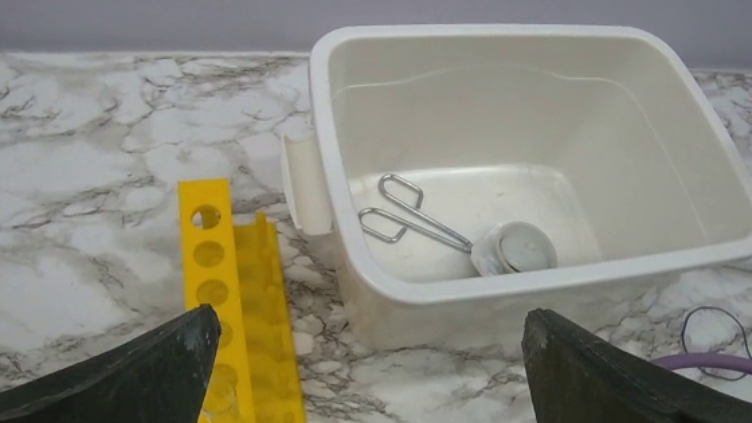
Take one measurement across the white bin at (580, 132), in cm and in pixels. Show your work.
Actual size ~ 35.6 cm
Edges: (288, 188), (751, 180)
Apparent size = sqrt((751 - 288)**2 + (188 - 180)**2) = 463 px
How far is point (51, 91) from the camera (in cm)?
53.5
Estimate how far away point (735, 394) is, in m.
0.52
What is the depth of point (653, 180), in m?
0.49
